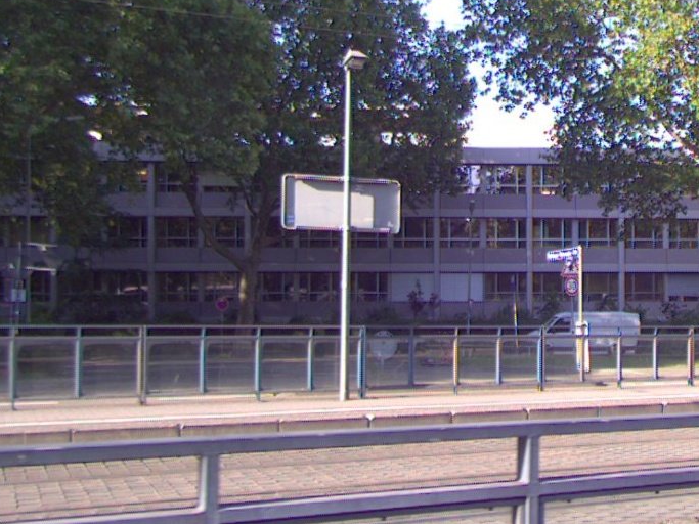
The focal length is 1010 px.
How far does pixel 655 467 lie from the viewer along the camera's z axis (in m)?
8.97

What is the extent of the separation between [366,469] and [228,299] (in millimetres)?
52695

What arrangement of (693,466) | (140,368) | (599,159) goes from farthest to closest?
(599,159), (140,368), (693,466)

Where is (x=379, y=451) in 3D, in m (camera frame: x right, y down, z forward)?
(0.32, 1.91, 10.67)

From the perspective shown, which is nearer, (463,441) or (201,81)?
(463,441)

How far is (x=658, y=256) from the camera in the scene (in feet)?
191

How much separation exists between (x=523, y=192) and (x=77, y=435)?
5083 centimetres

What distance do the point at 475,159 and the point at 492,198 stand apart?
2472mm

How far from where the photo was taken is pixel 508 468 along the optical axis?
9305 millimetres

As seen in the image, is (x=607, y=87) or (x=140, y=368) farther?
(x=607, y=87)

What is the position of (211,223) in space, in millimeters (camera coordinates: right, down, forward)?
(-7777, -2125, 62252)

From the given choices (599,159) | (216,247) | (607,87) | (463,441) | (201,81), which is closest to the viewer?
(463,441)

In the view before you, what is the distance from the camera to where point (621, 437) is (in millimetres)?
11125

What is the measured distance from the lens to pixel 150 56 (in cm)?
2485

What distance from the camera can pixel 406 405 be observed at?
11.7 m

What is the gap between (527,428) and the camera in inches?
467

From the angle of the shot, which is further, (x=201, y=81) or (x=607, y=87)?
(x=607, y=87)

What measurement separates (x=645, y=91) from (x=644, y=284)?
28467 millimetres

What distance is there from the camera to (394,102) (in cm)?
5535

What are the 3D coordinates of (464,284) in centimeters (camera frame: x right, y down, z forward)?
(685, 125, 5990)

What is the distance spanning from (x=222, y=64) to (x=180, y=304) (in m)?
34.8

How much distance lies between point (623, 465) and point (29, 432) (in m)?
5.62

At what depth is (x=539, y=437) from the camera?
11202 mm
